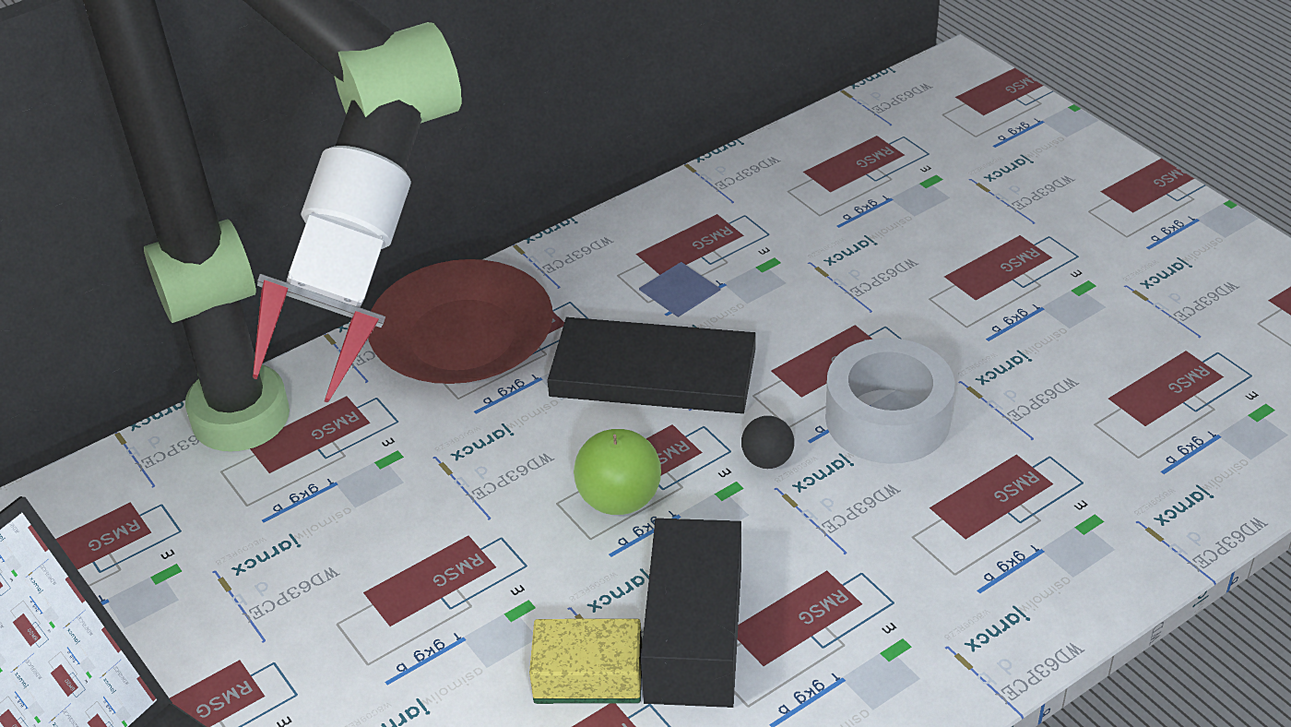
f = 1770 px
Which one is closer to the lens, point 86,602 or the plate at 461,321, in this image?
Point 86,602

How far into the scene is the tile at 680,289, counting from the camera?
5.8 ft

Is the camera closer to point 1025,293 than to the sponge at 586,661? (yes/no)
No

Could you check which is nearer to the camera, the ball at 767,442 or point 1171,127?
The ball at 767,442

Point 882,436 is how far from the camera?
5.1 ft

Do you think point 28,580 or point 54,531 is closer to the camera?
Point 28,580

